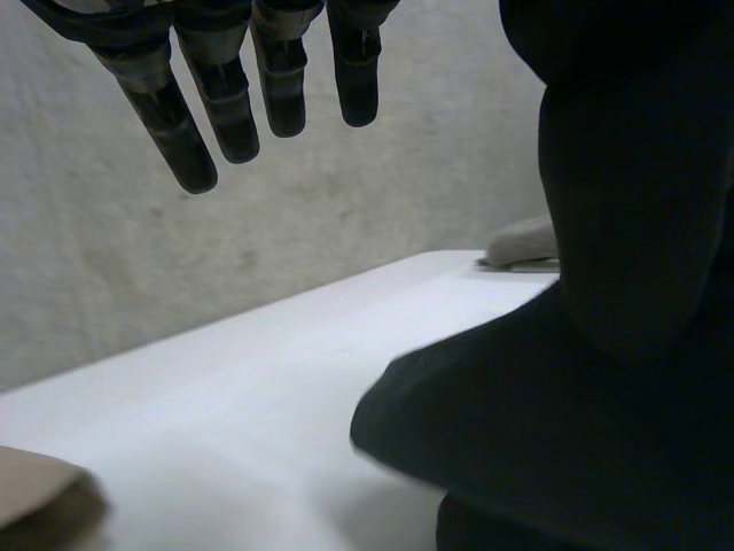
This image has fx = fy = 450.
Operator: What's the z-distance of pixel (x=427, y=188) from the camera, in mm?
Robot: about 950 mm
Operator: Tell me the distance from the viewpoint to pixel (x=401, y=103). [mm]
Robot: about 876 mm
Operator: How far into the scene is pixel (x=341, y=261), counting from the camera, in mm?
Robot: about 772 mm
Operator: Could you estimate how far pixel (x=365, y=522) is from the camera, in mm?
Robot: about 195 mm
